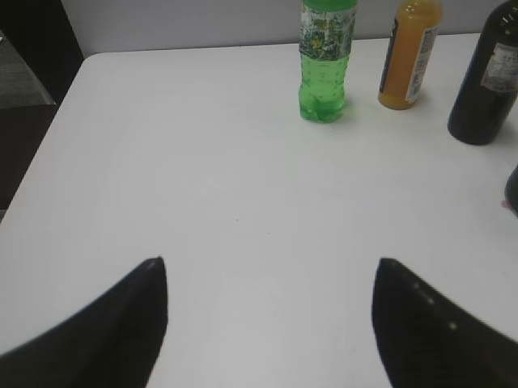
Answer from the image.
Q: How far does the hand need to go straight ahead to be even with the red wine bottle seen at (488, 93)?
1) 0.335 m
2) 0.237 m
3) 0.670 m
4) 0.474 m
A: 1)
Q: Which way is the red wine bottle seen at (488, 93) from the fingertips, left or right, and how far?
1) 0.238 m left
2) 0.238 m right
A: 2)
Q: Which direction, up or down in its own view, must the hand go to point right at the red wine bottle seen at (488, 93)?
1) up
2) down
A: 1)
